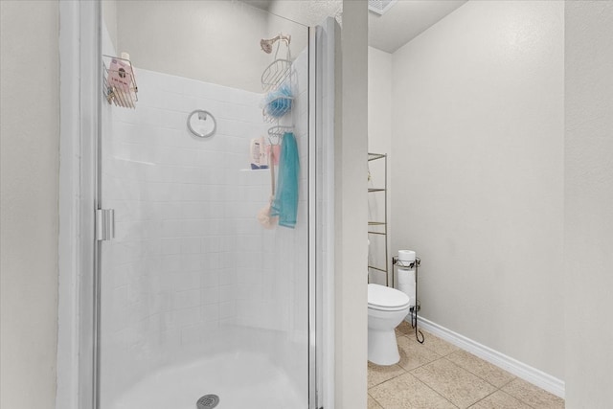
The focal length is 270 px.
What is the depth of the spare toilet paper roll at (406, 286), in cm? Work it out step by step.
Opposite edges: (409, 267), (410, 306)
True span ≈ 31.6 cm
Span in pixels = √((410 - 409)² + (306 - 267)²) = 39 px
Depth = focal length · true span / span in pixels = 270 · 31.6 / 39 = 218.8 cm
